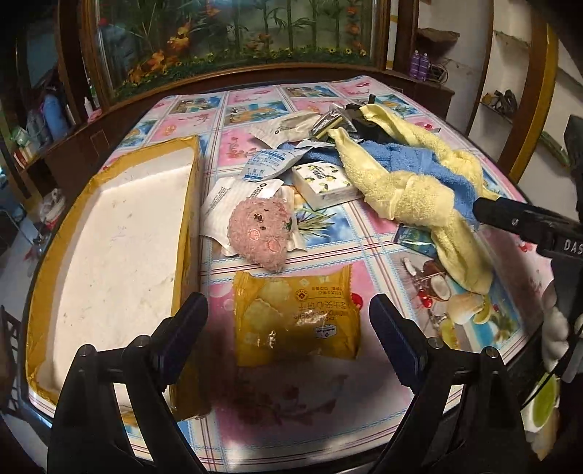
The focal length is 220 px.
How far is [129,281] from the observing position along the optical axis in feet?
0.54

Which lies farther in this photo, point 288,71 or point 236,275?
point 288,71

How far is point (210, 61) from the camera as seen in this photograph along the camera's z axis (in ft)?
3.15

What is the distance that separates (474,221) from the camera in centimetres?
18.9

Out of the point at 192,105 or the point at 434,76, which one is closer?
the point at 192,105

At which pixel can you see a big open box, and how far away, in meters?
(109, 263), 0.177 meters

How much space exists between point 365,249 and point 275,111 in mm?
354

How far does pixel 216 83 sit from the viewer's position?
3.320ft

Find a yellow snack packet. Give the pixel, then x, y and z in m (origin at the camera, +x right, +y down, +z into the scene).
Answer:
[295,317], at (0.005, 0.053, 0.145)

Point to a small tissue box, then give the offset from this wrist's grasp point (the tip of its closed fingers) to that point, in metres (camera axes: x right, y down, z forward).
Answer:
(324, 179), offset (0.035, -0.092, 0.079)

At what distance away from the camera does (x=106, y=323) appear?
0.451ft

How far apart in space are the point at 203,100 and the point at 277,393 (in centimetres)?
66.0

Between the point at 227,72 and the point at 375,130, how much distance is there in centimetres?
118.6

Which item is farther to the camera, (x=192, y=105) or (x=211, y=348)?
(x=192, y=105)

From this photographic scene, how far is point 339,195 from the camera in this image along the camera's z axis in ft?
0.69

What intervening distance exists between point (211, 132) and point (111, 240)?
0.25m

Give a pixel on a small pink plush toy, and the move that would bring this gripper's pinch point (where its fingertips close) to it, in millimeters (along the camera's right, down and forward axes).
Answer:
(261, 233), offset (-19, -38, 23)

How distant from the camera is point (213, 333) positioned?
0.14 metres

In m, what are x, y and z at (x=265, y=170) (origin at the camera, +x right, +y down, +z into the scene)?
(-0.024, -0.068, 0.218)

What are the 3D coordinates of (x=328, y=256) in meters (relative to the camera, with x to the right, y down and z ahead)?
(0.033, 0.015, 0.183)

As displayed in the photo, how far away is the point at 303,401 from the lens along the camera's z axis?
0.11 meters

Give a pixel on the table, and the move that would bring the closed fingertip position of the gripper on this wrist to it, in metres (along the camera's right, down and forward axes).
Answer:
[255, 109], offset (-0.070, -0.306, 0.286)
